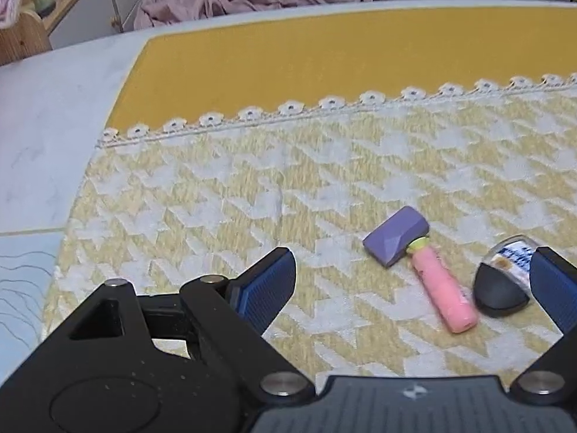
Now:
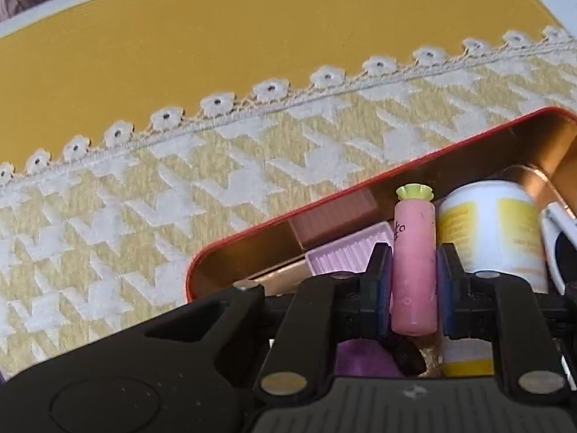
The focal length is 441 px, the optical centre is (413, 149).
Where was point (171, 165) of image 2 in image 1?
[536, 106]
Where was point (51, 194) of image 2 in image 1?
[439, 112]
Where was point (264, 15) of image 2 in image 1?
[550, 41]
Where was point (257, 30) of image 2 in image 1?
[551, 48]
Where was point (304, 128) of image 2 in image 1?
out of view
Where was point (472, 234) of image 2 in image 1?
out of view
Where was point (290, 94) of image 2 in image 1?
out of view
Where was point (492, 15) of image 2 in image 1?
out of view
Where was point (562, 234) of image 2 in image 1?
out of view
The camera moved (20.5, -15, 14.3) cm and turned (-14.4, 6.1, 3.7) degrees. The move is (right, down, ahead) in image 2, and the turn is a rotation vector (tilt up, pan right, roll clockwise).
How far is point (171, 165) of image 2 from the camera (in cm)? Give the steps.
In image 1: (536, 106)
Lens distortion: too large to triangulate
Estimated depth ≈ 22.7 cm
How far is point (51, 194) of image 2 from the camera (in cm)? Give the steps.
In image 1: (439, 112)
Lens distortion: too large to triangulate
Estimated depth ≈ 20.4 cm
